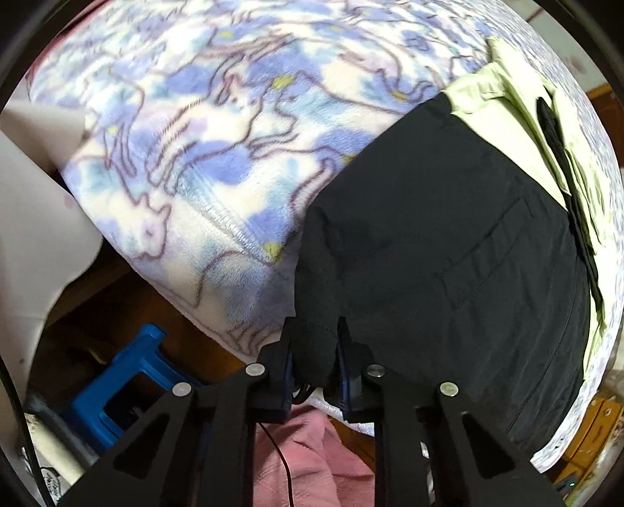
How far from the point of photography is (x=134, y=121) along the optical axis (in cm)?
12.0

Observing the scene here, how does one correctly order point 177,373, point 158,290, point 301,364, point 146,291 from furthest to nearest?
point 146,291, point 177,373, point 158,290, point 301,364

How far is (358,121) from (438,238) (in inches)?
3.79

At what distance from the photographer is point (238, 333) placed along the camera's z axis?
16.2cm

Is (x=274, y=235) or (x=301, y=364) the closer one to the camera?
(x=301, y=364)

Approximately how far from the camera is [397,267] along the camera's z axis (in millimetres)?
145

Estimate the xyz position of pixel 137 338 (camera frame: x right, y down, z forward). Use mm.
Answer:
(-568, 241, 609)

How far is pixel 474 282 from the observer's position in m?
0.150

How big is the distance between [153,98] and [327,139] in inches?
5.60

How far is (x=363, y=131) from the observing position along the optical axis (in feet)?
0.464

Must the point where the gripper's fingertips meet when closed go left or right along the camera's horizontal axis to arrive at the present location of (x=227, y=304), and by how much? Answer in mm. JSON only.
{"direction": "left", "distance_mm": 55}

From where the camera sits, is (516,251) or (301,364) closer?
(301,364)

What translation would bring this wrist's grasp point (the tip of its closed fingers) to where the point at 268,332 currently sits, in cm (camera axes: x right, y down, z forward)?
(-2.9, 1.1, 2.6)

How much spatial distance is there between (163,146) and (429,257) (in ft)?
0.644

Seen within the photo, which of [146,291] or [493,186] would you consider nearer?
[493,186]

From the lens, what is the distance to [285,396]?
7.1 cm

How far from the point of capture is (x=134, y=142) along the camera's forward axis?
0.122 metres

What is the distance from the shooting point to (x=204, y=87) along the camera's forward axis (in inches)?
5.08

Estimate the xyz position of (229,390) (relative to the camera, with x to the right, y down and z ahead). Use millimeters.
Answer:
(-27, 41, 67)

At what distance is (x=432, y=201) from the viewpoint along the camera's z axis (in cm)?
14.4

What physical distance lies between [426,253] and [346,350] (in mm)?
93

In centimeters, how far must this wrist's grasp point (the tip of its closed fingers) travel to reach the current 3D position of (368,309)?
3.9

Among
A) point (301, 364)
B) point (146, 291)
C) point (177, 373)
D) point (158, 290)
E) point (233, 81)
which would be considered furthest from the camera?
point (146, 291)

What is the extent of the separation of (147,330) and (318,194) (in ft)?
2.666

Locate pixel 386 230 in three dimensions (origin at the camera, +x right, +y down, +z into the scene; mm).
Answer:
(46, -21, 142)

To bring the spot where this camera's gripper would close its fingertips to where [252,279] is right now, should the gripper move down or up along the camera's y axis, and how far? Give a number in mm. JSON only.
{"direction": "up", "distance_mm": 26}

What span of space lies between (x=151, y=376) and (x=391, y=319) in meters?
0.680
